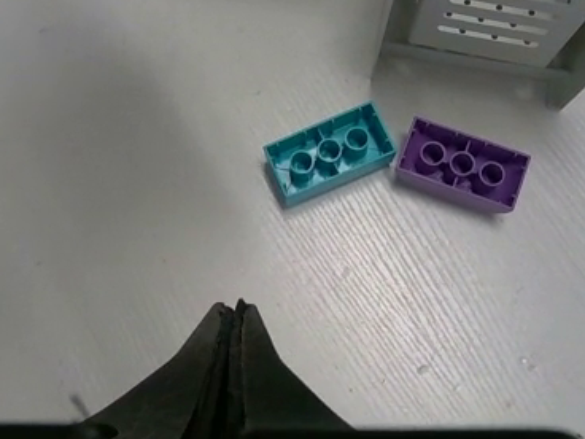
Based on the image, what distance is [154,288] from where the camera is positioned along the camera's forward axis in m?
0.340

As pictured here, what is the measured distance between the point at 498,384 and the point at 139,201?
219 millimetres

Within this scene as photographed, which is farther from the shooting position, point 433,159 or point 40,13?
point 40,13

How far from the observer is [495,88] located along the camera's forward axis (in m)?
0.364

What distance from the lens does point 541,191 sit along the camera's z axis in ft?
1.146

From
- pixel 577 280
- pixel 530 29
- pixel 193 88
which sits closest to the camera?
pixel 530 29

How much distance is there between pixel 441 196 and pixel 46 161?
227 millimetres

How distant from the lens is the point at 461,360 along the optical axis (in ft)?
1.078

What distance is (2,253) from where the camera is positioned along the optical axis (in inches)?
13.65

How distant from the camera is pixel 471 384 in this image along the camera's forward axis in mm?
326

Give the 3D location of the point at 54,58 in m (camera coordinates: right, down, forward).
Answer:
(-0.144, -0.098, 0.375)

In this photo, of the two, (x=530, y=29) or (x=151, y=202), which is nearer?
(x=530, y=29)

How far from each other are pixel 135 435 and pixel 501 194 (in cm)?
29.1

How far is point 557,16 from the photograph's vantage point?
0.294 m

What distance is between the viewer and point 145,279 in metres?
0.342

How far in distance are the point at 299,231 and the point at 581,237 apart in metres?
0.152

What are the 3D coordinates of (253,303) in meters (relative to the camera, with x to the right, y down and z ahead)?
(-0.021, 0.046, 0.338)

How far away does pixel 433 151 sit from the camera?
33.8cm

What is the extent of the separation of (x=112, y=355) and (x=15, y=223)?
9.6 cm

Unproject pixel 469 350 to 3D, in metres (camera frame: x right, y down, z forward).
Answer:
(0.093, 0.069, 0.330)

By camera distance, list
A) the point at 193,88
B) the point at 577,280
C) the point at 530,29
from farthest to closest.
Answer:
the point at 193,88
the point at 577,280
the point at 530,29

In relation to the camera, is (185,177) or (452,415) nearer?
(452,415)

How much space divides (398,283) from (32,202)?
0.212 m
